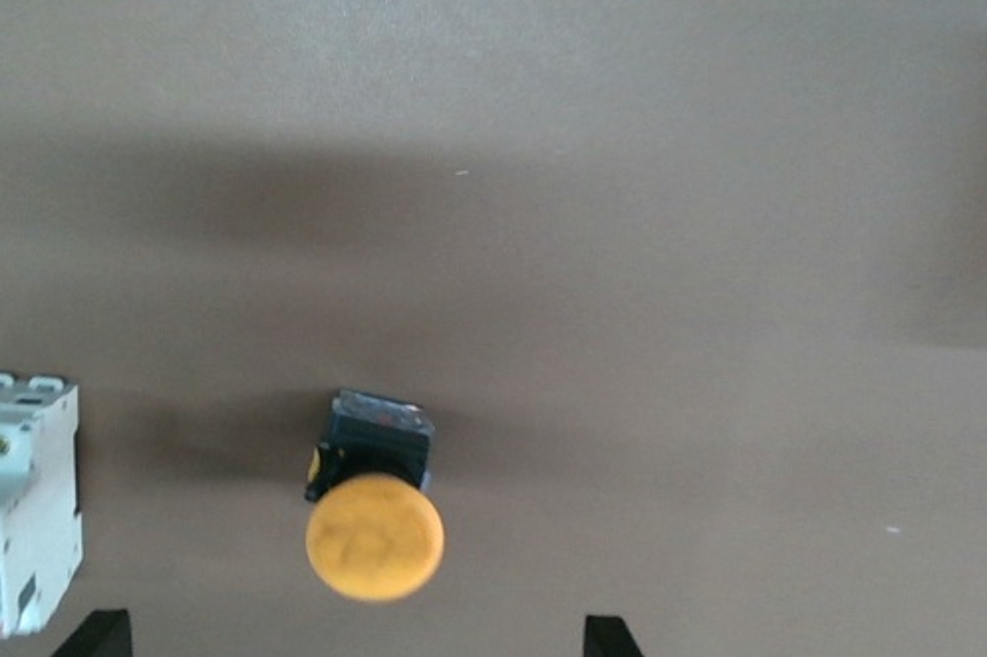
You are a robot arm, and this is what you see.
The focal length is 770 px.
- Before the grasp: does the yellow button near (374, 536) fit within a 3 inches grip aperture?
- Yes.
